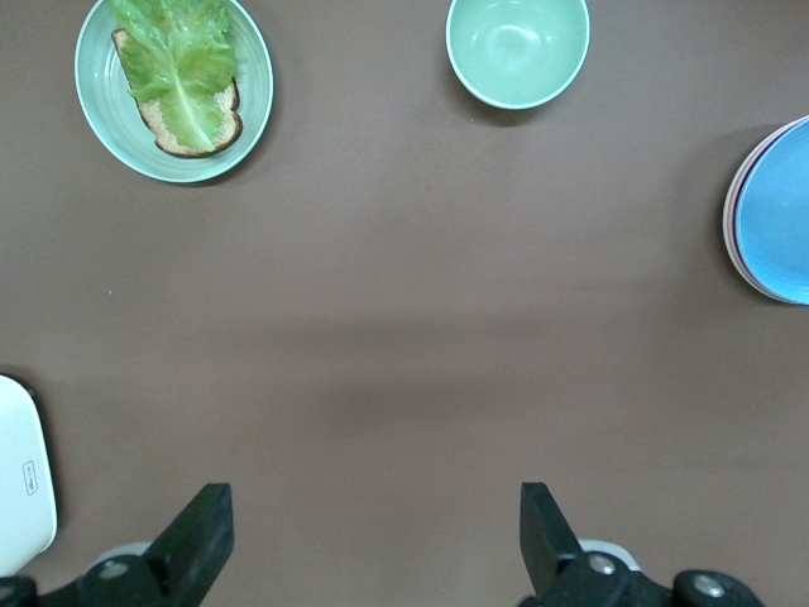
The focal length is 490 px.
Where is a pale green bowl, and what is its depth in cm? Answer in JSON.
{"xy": [518, 51], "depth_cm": 48.8}
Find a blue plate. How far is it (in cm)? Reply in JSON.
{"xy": [774, 199], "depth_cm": 52.3}
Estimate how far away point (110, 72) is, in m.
0.50
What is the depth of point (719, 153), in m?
0.52
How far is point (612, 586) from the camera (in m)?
0.10
